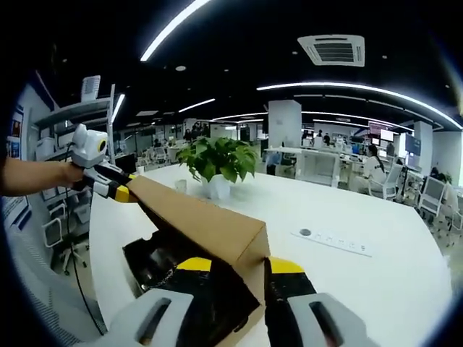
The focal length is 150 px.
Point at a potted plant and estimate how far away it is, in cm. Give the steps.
Pixel: (221, 159)
Edges: (200, 138), (236, 180)
Apparent size = √((236 − 200)² + (180 − 138)²) = 55 px
Physical size ≈ 24.8 cm
Depth = focal length × physical size ÷ apparent size = 150 × 24.8 ÷ 55 = 67.6 cm
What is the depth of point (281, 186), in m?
0.898
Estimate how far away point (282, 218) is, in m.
0.553
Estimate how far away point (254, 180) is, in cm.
103.4
